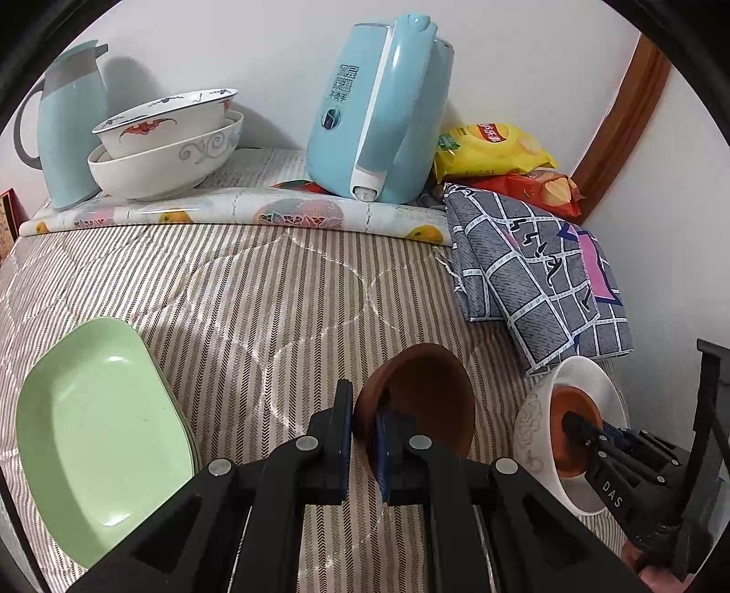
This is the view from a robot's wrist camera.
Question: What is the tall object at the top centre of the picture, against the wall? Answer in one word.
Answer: Kettle

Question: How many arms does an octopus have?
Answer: Eight arms

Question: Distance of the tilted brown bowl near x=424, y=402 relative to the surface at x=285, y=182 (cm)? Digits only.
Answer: 28.3

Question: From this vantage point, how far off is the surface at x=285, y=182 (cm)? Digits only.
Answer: 29.3

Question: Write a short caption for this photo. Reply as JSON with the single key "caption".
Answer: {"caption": "A black gripper holds a brown bowl above a striped table cover, with dishes, snack packets and a folded cloth around it."}

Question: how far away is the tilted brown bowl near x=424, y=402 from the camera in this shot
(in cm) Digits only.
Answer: 13.4

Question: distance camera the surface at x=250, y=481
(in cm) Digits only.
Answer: 6.4

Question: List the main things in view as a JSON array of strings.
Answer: ["black gripper", "brown bowl in the gripper", "green dish", "white bowl with a smaller brown bowl inside", "two stacked white bowls", "light blue electric kettle", "light blue jug", "yellow snack packet", "red snack packet", "folded grey checked cloth", "rolled patterned cloth", "striped table cover"]

